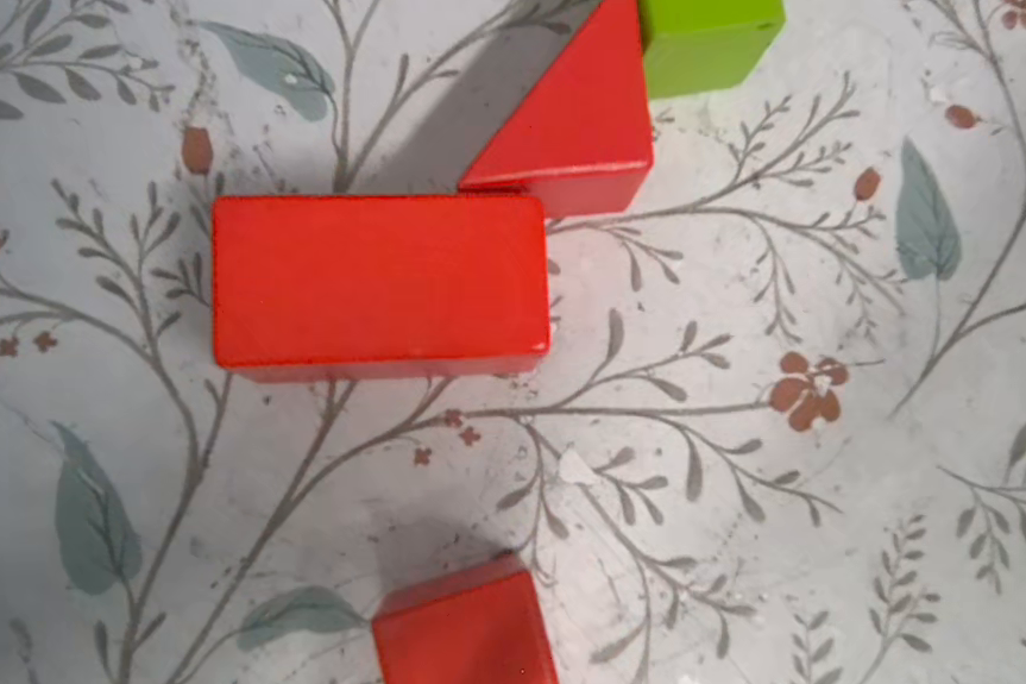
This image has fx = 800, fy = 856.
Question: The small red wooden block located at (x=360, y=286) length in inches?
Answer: Somewhere around 2.3 inches.

